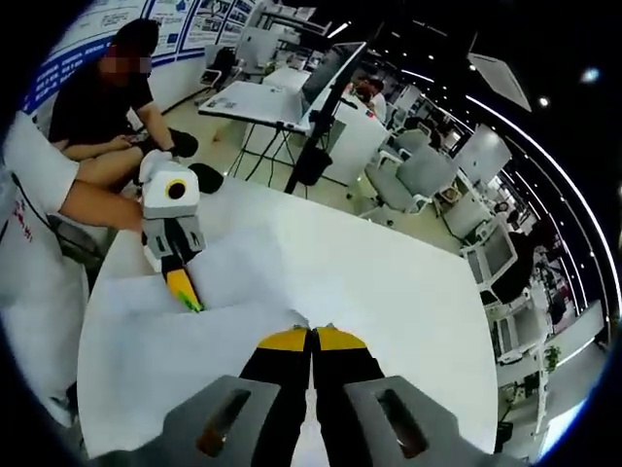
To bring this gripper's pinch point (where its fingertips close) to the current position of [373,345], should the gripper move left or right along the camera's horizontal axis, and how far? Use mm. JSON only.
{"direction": "right", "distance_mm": 105}

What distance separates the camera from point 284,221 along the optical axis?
42.5cm

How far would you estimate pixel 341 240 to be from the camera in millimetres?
462

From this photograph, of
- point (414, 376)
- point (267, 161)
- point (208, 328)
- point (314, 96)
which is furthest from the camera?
point (267, 161)

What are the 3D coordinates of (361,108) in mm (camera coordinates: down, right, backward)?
(-1385, 539, -1865)

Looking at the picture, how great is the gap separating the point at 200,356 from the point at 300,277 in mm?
217

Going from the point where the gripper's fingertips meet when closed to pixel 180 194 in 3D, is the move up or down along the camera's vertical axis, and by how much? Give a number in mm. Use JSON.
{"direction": "up", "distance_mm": 111}

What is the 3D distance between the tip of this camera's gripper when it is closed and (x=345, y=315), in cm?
24.4

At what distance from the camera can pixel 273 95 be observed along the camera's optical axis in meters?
0.515

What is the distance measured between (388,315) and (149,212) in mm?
457

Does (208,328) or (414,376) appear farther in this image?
(414,376)

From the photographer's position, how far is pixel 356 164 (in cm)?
192.9

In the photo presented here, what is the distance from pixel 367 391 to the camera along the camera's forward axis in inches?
2.37

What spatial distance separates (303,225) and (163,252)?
29.6cm

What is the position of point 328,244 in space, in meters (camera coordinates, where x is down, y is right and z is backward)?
(0.018, 0.036, -0.439)

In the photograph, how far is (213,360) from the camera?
217 millimetres

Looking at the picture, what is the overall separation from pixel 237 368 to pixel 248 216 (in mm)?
278

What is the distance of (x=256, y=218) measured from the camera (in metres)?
0.396

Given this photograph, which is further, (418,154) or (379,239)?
(418,154)

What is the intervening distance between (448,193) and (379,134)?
179.6 cm

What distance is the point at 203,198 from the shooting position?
368 mm

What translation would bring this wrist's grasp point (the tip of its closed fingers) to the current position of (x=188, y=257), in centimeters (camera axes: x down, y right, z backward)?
(-2.8, -17.3, -10.5)

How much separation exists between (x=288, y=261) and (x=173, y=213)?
0.705ft

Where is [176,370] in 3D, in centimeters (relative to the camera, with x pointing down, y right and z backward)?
(17.8, -17.9, -18.3)

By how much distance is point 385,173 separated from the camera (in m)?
1.818

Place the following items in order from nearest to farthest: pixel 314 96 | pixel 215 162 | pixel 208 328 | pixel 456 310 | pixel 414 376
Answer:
1. pixel 208 328
2. pixel 414 376
3. pixel 314 96
4. pixel 456 310
5. pixel 215 162

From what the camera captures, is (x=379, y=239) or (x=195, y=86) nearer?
(x=379, y=239)
